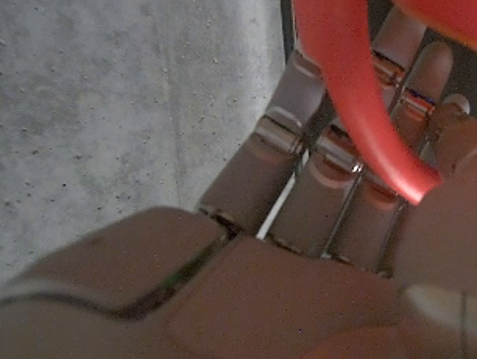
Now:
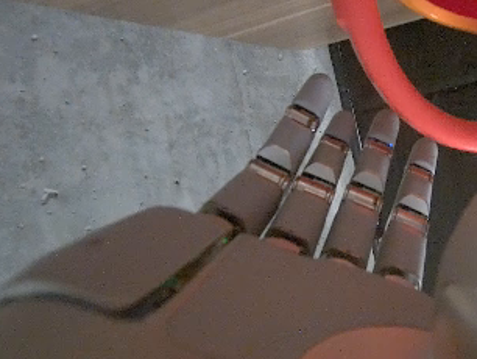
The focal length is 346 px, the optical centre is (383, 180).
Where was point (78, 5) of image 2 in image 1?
out of view
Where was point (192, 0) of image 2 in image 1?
out of view
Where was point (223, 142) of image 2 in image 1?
out of view
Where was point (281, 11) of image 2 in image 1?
out of view
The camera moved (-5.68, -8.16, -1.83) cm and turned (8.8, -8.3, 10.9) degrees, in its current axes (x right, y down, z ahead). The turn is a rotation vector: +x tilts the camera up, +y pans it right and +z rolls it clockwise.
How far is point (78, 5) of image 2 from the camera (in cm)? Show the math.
Same point in image 1: out of view, so can't triangulate
Estimated depth ≈ 27.3 cm
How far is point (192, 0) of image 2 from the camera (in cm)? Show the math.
Same point in image 1: out of view, so can't triangulate
Estimated depth ≈ 30.2 cm
